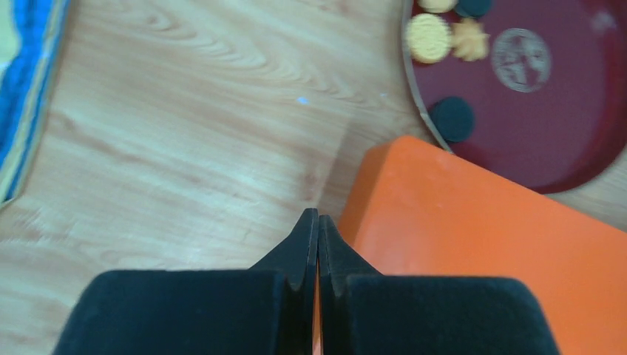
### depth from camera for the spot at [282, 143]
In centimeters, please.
Roughly 29.9 cm.

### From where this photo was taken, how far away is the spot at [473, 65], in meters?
Roughly 0.336 m.

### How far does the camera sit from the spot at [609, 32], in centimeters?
Roughly 37.2 cm.

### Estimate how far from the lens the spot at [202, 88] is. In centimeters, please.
Roughly 28.7 cm.

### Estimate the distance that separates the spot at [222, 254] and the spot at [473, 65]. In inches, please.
Roughly 12.5 in.

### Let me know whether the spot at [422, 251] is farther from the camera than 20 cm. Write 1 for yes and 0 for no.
1

